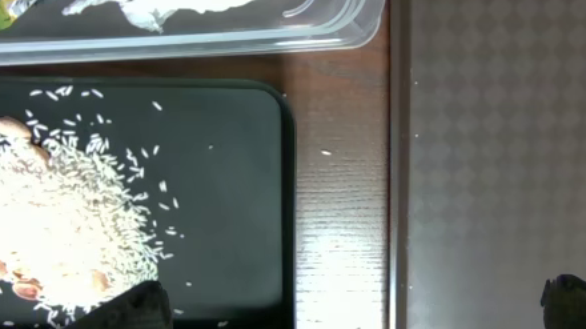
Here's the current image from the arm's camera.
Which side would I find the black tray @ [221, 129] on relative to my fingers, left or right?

left

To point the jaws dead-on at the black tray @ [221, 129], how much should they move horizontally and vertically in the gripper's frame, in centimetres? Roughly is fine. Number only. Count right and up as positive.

(-8, -3)

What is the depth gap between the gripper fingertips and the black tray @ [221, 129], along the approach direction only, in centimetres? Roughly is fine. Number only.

17

